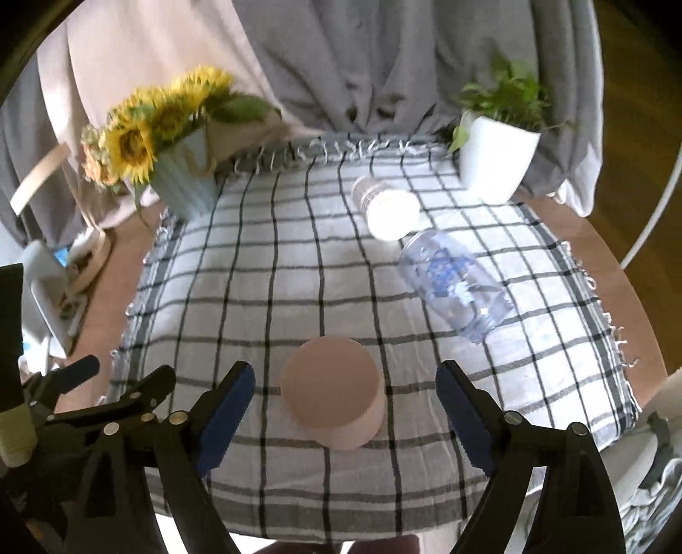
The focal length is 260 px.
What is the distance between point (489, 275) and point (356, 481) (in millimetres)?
225

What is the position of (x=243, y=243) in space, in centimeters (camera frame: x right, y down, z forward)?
(-14.8, -7.3, 36.1)

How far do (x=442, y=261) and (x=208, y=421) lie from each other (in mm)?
224

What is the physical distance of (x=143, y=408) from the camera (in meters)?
0.095

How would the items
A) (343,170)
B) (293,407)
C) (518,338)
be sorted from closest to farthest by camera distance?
(293,407) → (518,338) → (343,170)

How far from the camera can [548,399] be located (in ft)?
0.647

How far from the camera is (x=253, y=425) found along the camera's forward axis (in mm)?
214

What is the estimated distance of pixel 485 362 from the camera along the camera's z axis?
0.234m

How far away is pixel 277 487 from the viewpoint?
17.8 cm

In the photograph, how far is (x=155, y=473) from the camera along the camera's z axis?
0.173 m

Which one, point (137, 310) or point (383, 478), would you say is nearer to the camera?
point (383, 478)

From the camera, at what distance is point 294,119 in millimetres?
467

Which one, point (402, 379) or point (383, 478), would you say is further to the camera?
point (402, 379)

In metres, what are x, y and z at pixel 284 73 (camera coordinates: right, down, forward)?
(-0.117, -0.428, 0.369)

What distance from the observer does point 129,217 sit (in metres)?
0.481

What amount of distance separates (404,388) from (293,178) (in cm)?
41.3

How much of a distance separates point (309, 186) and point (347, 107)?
180 mm
